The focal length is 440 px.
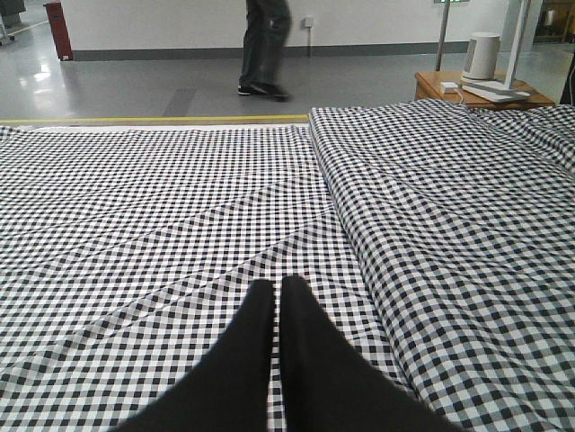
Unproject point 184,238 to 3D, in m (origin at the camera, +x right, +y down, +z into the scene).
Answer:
(-0.195, 0.082, 0.925)

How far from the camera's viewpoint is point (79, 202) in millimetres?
1065

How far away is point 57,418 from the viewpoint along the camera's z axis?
22.65 inches

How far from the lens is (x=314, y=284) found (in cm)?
79.5

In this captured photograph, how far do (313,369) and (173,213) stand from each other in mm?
969

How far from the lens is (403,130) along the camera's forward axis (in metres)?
1.212

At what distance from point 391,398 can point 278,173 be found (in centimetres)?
112.6

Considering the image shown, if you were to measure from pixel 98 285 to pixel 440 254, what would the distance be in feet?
1.948

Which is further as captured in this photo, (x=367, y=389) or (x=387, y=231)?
(x=387, y=231)

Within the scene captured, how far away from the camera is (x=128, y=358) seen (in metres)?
0.655

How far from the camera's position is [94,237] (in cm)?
93.5

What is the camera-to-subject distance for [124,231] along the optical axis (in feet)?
3.119

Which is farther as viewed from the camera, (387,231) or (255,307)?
(387,231)

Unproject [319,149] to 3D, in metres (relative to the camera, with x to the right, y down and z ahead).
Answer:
(0.112, -0.132, 1.205)

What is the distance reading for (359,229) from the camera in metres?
0.840

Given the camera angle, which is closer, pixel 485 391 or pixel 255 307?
pixel 255 307

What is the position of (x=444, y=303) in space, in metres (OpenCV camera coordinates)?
(0.230, 0.146, 0.622)

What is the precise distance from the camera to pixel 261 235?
0.932 m

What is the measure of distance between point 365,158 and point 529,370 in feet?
2.075

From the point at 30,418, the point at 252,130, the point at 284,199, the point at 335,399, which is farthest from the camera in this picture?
the point at 252,130

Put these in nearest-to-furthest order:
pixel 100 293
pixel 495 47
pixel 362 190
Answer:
pixel 100 293
pixel 362 190
pixel 495 47

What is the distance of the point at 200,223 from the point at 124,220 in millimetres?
172

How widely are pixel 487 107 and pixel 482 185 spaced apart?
0.849 meters
